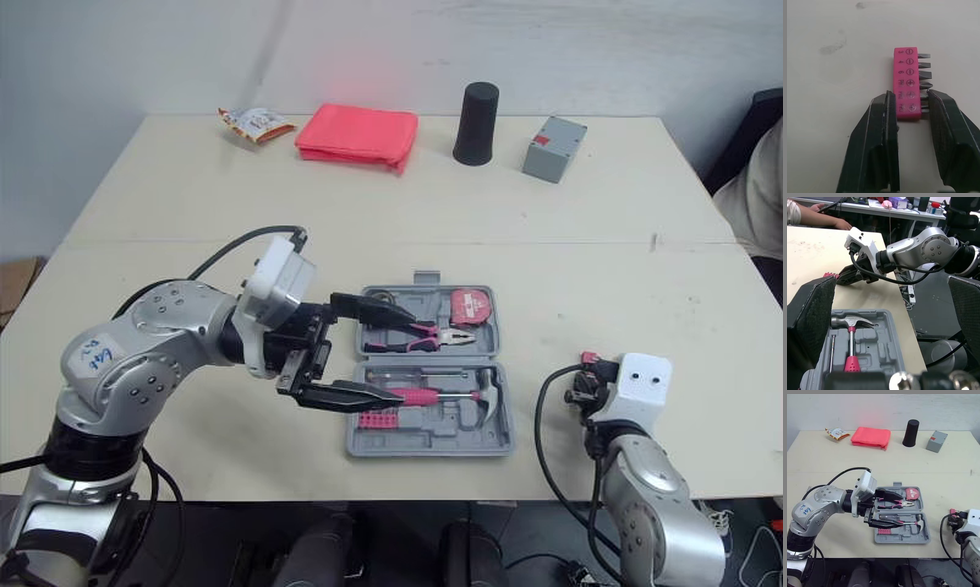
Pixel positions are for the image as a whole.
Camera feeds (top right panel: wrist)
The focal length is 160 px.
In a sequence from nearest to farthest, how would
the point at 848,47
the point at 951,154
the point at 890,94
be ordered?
1. the point at 951,154
2. the point at 890,94
3. the point at 848,47

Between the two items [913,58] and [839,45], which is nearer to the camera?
[913,58]

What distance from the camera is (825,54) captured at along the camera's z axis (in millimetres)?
129

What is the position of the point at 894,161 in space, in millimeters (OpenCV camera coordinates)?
(4, 26, 62)

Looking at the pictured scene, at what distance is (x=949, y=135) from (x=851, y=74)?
0.273 feet

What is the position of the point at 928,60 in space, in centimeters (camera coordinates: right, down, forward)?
(3.3, -2.7, 11.4)

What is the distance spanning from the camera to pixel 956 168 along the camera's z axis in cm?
6.0

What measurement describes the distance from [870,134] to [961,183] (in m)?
0.041

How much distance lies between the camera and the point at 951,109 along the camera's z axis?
0.222 ft

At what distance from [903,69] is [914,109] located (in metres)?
0.027

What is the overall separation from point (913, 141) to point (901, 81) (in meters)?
0.037

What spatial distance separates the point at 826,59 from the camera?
127mm

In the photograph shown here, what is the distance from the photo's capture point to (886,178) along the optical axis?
66 millimetres

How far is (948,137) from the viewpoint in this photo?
0.060m

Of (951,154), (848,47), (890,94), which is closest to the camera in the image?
(951,154)

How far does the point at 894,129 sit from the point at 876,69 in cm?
6.3

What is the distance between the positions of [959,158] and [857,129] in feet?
0.137

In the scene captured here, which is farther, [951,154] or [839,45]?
[839,45]

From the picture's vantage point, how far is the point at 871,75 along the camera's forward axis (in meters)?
0.115

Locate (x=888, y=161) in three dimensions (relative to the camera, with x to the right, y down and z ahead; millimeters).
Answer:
(2, 25, 62)

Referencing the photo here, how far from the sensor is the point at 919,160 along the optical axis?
0.086 metres

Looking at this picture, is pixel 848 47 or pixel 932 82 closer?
pixel 932 82

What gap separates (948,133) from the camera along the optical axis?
0.199 feet
